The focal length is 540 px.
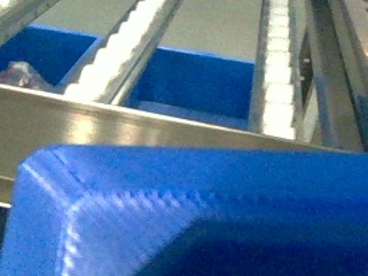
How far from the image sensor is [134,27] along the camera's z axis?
52.6 centimetres

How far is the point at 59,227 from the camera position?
0.200ft

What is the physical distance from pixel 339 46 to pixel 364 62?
4.67 inches

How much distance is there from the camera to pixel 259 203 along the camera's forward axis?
6.0 cm

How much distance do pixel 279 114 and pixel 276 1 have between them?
0.981 ft

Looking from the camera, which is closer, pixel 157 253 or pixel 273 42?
pixel 157 253

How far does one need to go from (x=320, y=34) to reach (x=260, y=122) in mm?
241

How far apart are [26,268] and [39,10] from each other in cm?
59.4

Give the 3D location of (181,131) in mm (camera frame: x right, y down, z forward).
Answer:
(-2, -4, 333)

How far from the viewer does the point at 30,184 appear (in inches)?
2.71

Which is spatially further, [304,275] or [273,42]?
[273,42]

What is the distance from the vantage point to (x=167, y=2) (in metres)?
0.645

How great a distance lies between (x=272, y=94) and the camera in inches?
17.32

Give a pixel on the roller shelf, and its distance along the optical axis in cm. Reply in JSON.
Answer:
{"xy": [141, 39], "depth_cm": 52.3}

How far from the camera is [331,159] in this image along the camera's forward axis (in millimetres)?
67

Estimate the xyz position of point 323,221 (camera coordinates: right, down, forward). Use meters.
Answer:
(0.015, 0.009, 0.058)

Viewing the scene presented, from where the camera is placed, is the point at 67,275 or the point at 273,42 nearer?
the point at 67,275

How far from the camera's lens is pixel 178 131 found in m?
0.333
